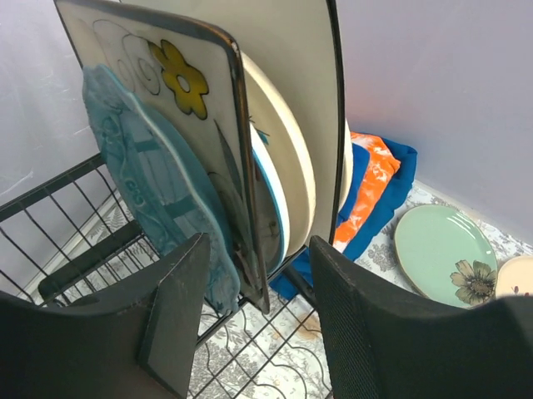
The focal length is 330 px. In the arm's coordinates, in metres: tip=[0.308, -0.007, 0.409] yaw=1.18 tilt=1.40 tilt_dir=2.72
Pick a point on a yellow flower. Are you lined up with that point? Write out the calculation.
Yellow flower: at (184, 79)
Spot straight below the gripper: (241, 275)
Gap right in the image: about -0.043 m
Gap up in the image: about 0.085 m
Image right, in the arm's axes = (cos(yaw), sin(yaw)) = (cos(1.18), sin(1.18)) = (0.381, 0.925)
Image up, in the arm's axes = (-sin(yaw), cos(yaw)) = (-0.925, 0.381)
Move = gap right * image right + gap up * image up = -0.043 * (0.381, 0.925) + 0.085 * (-0.925, 0.381) = (-0.095, -0.007) m
Target = tip + move = (0.308, -0.007) + (-0.095, -0.007) = (0.213, -0.014) m
Length of the move = sqrt((-0.095)^2 + (-0.007)^2) = 0.095 m
Lined up (within 0.02 m)? 0.095 >= 0.02, so no
